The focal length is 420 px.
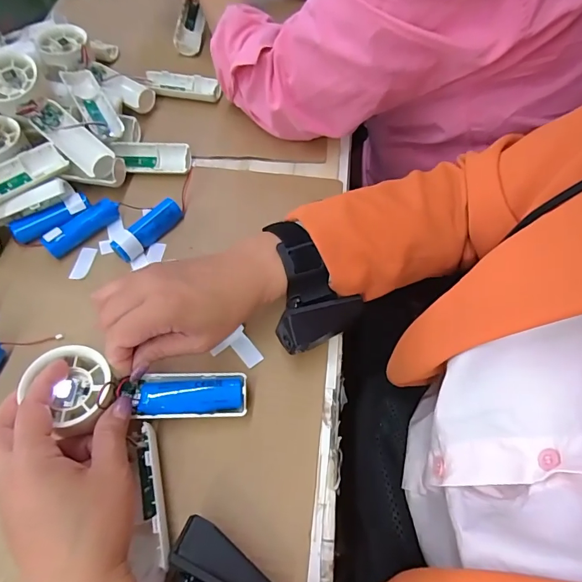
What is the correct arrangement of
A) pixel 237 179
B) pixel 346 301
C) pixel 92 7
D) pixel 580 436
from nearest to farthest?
pixel 580 436, pixel 346 301, pixel 237 179, pixel 92 7

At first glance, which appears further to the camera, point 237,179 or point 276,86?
point 237,179

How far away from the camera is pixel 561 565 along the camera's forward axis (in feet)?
0.585

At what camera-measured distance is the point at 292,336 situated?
0.312 m

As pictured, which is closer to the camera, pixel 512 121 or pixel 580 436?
pixel 580 436

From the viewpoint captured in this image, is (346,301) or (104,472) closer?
(104,472)

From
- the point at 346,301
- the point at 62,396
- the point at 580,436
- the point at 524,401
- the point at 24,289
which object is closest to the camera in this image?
the point at 580,436

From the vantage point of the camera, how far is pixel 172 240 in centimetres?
41.2

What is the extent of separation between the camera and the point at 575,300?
195 millimetres

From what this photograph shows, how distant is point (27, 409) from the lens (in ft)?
0.824

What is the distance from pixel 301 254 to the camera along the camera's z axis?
315 millimetres

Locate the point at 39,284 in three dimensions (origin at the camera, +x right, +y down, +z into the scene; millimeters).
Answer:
(-228, -6, 379)

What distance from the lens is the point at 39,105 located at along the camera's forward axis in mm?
413

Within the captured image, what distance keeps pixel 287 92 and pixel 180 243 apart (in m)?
0.178

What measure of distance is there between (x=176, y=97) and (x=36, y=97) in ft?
0.495

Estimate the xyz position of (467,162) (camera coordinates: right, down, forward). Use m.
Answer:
(0.150, -0.109, 0.355)

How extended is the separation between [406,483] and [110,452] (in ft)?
0.730

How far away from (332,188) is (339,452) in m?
0.263

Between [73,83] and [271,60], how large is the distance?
0.733 ft

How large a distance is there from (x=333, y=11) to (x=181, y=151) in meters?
0.199

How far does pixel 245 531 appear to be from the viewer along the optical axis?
281 millimetres

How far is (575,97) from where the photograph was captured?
1.186 feet

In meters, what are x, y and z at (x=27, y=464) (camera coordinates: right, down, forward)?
(-0.144, 0.095, 0.228)
